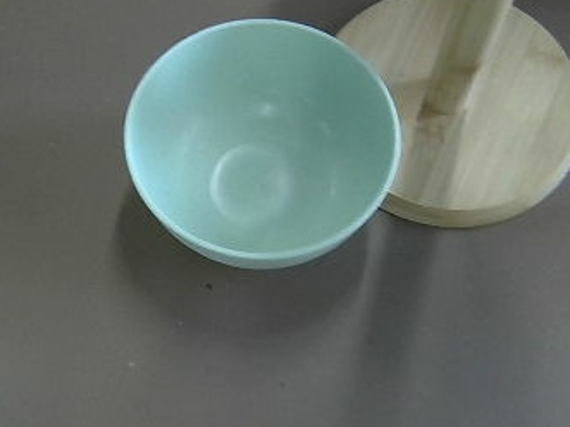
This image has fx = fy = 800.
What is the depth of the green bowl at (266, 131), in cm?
41.4
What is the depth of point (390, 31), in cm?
45.8
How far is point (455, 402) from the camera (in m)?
0.397
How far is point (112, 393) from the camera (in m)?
0.404
